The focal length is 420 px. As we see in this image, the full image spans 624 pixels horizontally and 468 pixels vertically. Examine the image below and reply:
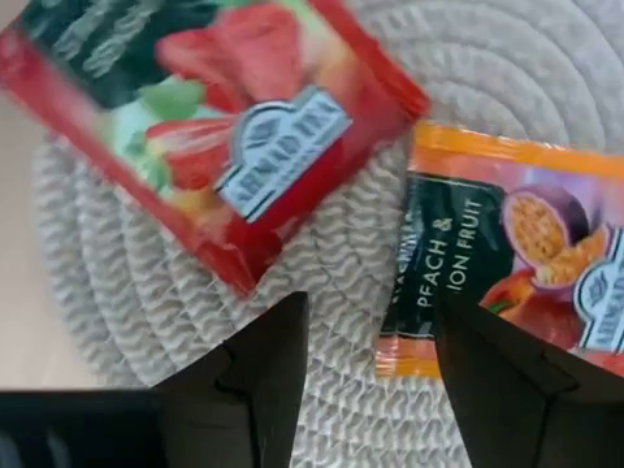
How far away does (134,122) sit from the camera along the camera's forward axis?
9.2 cm

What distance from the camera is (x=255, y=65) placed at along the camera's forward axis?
0.297 feet

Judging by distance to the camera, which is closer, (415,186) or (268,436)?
(268,436)

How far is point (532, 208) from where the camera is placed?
0.328ft

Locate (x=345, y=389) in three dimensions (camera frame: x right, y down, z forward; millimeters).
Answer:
(9, 42, 113)

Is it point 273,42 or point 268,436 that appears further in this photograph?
point 273,42

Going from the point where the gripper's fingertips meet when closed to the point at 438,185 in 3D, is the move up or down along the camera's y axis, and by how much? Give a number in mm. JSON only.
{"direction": "up", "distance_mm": 32}

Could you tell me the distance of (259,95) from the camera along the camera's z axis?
0.300ft

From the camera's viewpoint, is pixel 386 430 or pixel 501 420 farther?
pixel 386 430

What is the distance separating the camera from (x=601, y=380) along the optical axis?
0.193 feet

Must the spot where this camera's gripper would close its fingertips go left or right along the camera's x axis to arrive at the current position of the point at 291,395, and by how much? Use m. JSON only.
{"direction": "left", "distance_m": 0.020}

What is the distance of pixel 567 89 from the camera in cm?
9.8

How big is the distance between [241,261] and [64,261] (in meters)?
0.044

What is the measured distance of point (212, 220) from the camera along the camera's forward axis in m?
0.096

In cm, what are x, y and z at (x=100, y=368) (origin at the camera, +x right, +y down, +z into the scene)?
(-5.4, 3.5, 11.0)

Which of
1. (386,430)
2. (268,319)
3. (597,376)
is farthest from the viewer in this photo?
(386,430)

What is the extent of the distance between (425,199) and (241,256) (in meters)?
0.045

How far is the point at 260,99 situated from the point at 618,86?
8.6 centimetres

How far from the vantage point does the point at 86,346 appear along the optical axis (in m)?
0.110

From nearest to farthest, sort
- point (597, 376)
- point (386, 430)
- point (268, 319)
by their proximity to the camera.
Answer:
point (597, 376)
point (268, 319)
point (386, 430)

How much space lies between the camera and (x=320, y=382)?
0.113m

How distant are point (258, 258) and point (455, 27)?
0.230 ft

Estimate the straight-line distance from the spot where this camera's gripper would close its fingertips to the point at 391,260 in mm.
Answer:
14

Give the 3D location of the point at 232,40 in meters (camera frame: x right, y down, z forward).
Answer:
(-0.017, -0.041, 0.090)

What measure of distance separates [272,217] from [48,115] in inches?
2.07

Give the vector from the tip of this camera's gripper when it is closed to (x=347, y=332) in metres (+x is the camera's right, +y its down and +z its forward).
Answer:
(-0.007, 0.006, 0.001)

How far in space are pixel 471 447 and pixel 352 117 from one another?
2.90 inches
